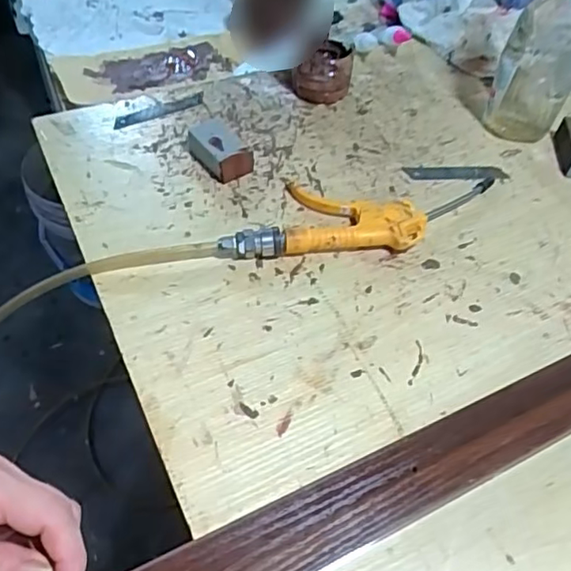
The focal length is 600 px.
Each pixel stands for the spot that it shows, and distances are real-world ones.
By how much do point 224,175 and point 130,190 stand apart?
85 millimetres

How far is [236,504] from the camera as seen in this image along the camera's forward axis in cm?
36.1

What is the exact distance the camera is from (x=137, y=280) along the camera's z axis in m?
0.467

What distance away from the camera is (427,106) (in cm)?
63.6

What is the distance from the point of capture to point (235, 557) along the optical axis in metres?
0.328

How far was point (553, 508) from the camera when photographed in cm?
37.2

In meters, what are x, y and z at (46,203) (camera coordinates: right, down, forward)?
(-0.506, -0.173, 1.262)

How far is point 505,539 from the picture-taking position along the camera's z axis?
358mm

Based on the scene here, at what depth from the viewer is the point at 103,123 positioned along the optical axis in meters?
0.588

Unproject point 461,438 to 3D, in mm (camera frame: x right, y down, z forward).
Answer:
(113, 98, 382)

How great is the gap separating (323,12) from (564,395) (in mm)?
554

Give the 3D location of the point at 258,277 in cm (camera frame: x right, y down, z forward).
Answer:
(-2.2, -0.7, 47.7)

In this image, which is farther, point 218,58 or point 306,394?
point 218,58

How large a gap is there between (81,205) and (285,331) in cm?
21.6

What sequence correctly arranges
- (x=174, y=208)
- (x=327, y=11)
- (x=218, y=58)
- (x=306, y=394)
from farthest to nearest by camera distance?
(x=327, y=11), (x=218, y=58), (x=174, y=208), (x=306, y=394)

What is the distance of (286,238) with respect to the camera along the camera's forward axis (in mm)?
476

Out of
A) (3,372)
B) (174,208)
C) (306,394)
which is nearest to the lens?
(306,394)

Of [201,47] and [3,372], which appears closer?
[201,47]

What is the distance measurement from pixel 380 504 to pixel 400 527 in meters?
0.019

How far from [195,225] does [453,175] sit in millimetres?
252

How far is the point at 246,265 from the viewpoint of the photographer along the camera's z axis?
1.587 feet

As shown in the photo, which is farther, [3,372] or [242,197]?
[3,372]

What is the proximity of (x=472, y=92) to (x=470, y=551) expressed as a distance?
0.491 meters
